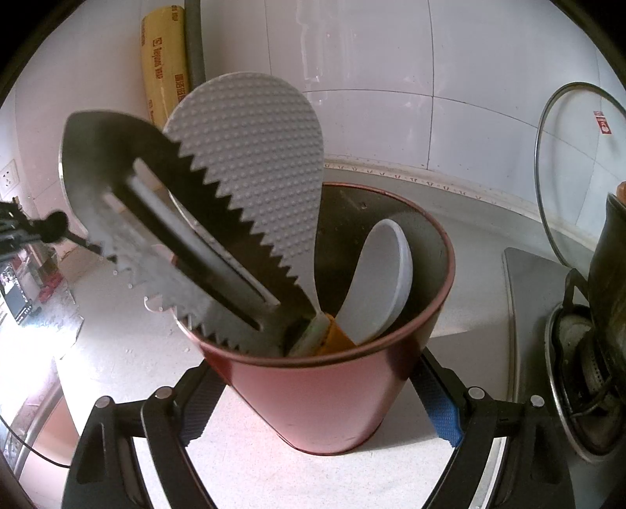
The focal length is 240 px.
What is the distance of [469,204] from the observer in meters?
0.30

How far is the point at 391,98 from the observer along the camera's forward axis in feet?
0.95

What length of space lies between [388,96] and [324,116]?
4.94 inches

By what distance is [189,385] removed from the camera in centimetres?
6.9

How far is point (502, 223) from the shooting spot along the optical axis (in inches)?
11.11

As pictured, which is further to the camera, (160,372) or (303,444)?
(160,372)

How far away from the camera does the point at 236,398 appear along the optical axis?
151 millimetres

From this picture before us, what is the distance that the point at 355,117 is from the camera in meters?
0.34

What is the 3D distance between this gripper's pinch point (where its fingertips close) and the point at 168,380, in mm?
132

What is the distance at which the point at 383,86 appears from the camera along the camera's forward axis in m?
0.28

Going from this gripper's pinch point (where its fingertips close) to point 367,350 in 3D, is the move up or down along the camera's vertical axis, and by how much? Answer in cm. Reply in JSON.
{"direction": "up", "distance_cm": 2.0}

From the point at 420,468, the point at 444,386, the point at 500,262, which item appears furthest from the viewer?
the point at 500,262

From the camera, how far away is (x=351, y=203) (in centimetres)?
10.5

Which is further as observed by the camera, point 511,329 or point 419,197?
point 419,197

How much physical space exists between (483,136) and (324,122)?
27.5 cm

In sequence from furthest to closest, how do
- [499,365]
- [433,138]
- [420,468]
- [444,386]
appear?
[433,138]
[499,365]
[420,468]
[444,386]

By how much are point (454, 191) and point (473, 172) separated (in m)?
0.05

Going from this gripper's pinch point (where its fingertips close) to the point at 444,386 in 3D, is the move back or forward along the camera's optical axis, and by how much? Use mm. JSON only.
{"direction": "back", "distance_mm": 60}

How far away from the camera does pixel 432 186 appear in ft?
1.07

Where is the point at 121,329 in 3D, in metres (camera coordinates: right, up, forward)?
(-0.204, -0.058, 0.191)

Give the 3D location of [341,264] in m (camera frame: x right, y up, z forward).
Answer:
(0.014, 0.005, 0.121)

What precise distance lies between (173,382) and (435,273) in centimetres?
19.5

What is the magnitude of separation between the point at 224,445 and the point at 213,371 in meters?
0.09

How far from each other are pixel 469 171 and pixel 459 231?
0.340 ft

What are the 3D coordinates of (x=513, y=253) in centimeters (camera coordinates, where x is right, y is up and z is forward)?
(28.3, 3.1, 25.2)

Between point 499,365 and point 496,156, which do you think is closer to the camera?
point 499,365

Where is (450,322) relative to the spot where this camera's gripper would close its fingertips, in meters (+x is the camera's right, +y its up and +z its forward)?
(0.123, -0.007, 0.060)
